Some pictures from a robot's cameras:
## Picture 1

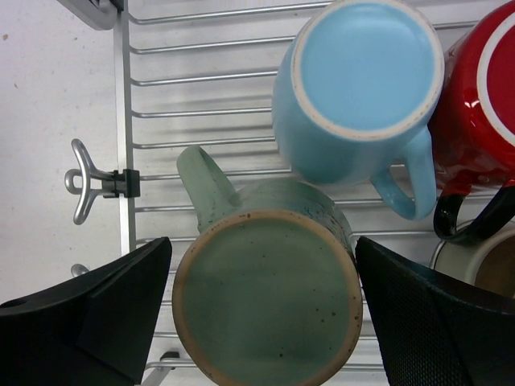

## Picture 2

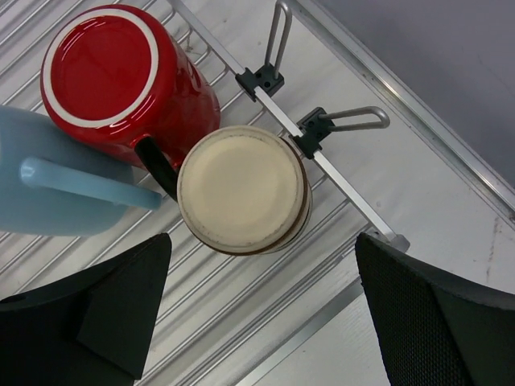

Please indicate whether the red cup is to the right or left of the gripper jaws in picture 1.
right
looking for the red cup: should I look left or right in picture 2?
left
